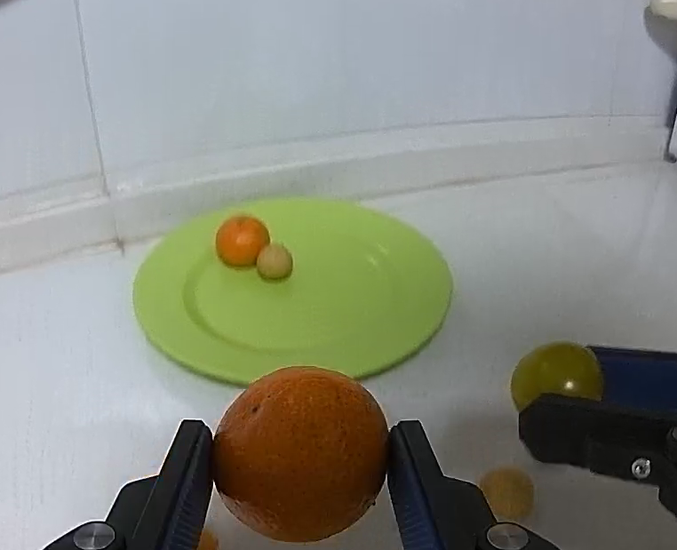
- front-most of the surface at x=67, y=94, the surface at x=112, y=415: the surface at x=112, y=415
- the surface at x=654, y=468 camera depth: 4.1 in
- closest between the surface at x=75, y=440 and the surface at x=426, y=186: the surface at x=75, y=440
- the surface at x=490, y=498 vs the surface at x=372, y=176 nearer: the surface at x=490, y=498
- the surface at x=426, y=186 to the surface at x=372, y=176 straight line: 2.5 in
